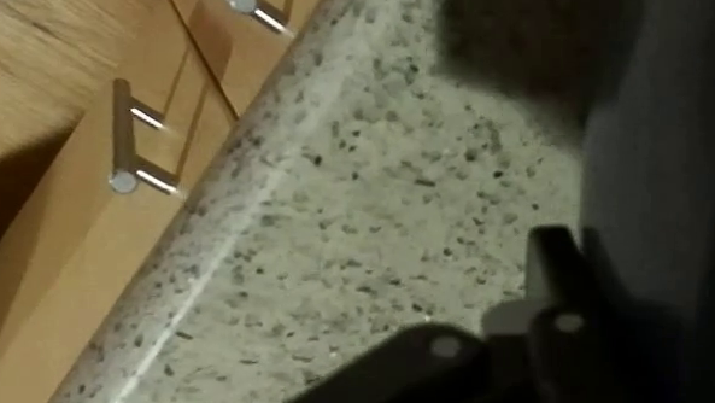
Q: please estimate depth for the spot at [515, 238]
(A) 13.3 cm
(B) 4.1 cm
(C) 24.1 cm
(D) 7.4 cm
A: C
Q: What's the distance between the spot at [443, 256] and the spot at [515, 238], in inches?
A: 0.8 in
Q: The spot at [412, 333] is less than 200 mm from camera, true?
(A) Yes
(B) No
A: A
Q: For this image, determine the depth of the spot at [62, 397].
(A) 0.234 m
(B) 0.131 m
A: A
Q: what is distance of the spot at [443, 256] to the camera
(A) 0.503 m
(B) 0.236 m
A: B
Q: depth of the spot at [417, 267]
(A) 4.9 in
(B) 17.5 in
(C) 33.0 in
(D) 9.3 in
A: D
